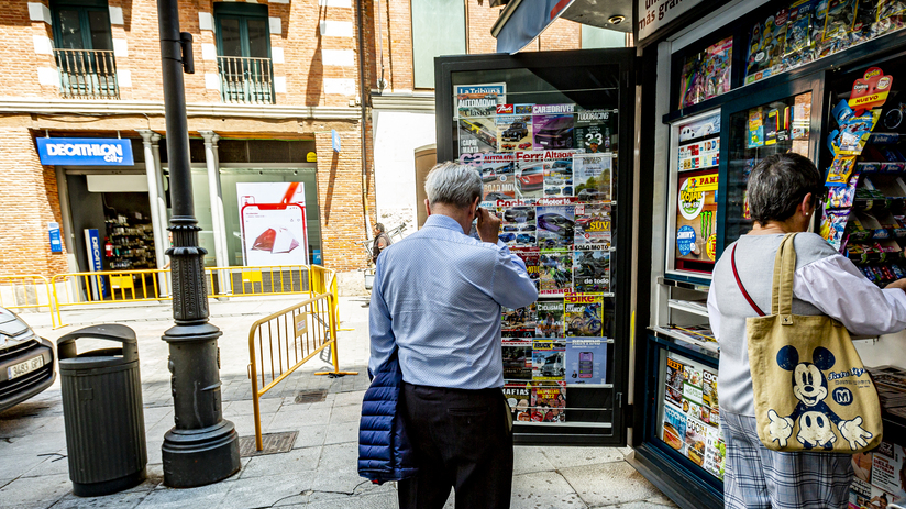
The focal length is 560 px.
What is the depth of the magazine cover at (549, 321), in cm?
459.4
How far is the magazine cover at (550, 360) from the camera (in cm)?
464.5
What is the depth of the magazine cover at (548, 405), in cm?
474.2
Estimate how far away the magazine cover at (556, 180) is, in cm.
442.2
